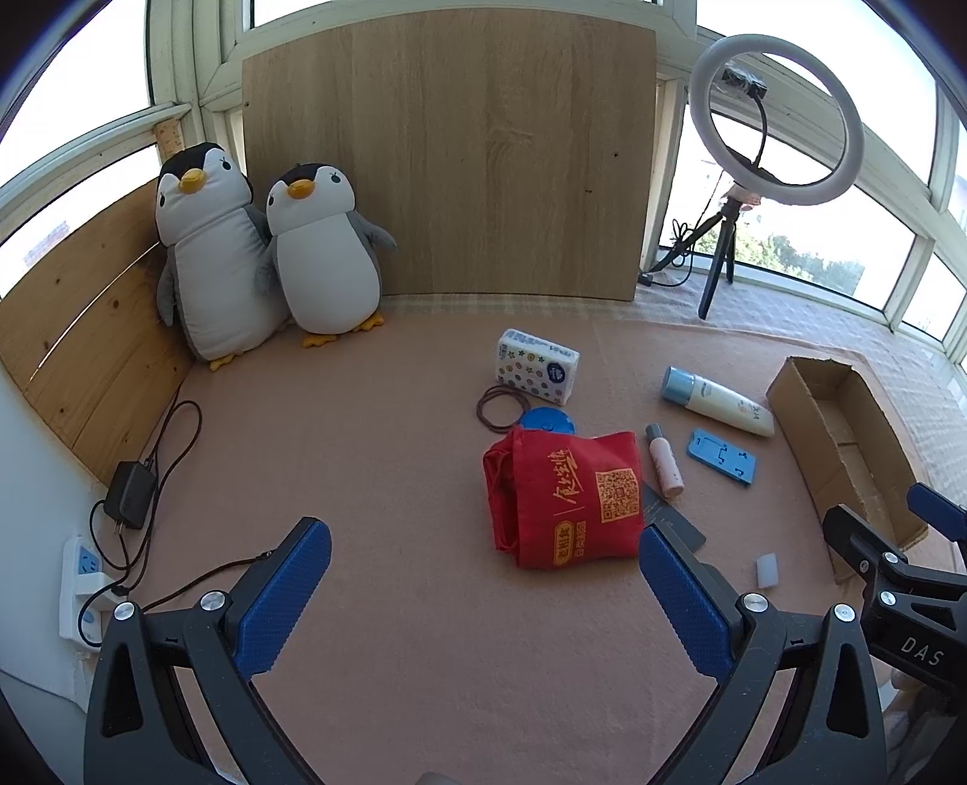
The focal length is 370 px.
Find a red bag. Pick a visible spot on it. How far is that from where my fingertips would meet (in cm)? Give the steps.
Where the fingertips would meet: at (485, 508), depth ≈ 13.1 cm
Red bag: at (565, 497), depth ≈ 24.0 cm
Ahead = object depth - fingertip depth = 24.0 - 13.1 = 10.9 cm
Right of the fingertips ≈ 5.4 cm
Down from the fingertips ≈ 2.2 cm
Straight-line distance = sqrt(ahead^2 + right^2 + down^2) = sqrt(10.9^2 + 5.4^2 + 2.2^2) = 12.4 cm
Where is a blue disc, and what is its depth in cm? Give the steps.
Pixel: (542, 418)
Edges: (523, 415), (572, 422)
Apparent size = sqrt((572 - 523)^2 + (422 - 415)^2) = 49 px
Physical size ≈ 4.5 cm
Distance = focal length * physical size / apparent size = 370 * 4.5 / 49 = 34.0 cm
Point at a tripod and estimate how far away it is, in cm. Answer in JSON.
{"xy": [730, 211], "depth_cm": 40.6}
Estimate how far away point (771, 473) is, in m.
0.30
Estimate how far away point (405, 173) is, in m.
0.39
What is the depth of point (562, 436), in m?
0.27
